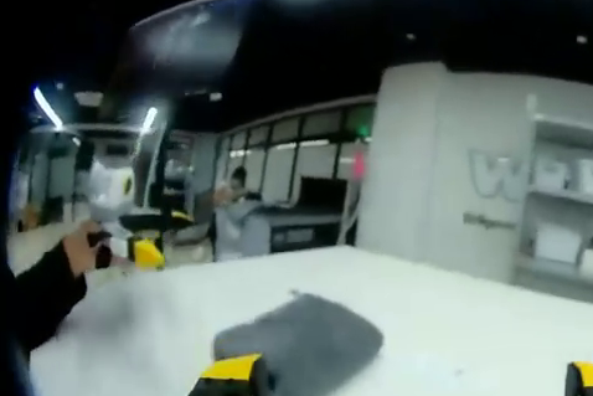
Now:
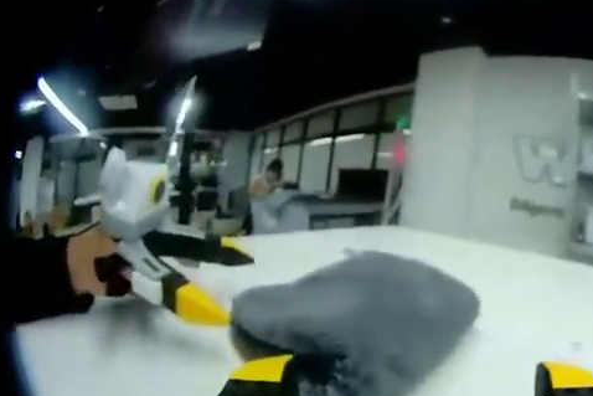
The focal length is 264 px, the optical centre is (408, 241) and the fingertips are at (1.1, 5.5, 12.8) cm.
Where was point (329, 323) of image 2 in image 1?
[273, 354]
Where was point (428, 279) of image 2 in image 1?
[347, 321]
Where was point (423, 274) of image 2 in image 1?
[344, 317]
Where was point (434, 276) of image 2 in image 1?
[349, 318]
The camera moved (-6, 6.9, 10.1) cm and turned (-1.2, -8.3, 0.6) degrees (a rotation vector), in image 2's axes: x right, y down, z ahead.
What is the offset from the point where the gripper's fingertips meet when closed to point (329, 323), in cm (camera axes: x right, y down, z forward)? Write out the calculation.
In image 1: (273, 354)
Lens distortion: too large to triangulate
Depth by eye: about 16.8 cm
Right of the camera: about -5.4 cm
Down from the camera: about 5.6 cm
Offset = (right, down, depth) - fingertips = (-5.4, 5.6, 16.8) - (1.1, 5.5, 12.8) = (-6.5, 0.1, 4.0) cm
Between the fingers? no
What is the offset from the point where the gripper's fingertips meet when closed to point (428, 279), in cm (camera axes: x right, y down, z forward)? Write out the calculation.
In image 1: (347, 321)
Lens distortion: too large to triangulate
Depth by eye: about 28.0 cm
Right of the camera = (x - centre x) * depth / focal length = (428 - 408) * 28.0 / 264 = 2.1 cm
Down from the camera = (y - centre y) * depth / focal length = (279 - 241) * 28.0 / 264 = 4.0 cm
Offset = (right, down, depth) - fingertips = (2.1, 4.0, 28.0) - (1.1, 5.5, 12.8) = (1.0, -1.5, 15.2) cm
Between the fingers? no
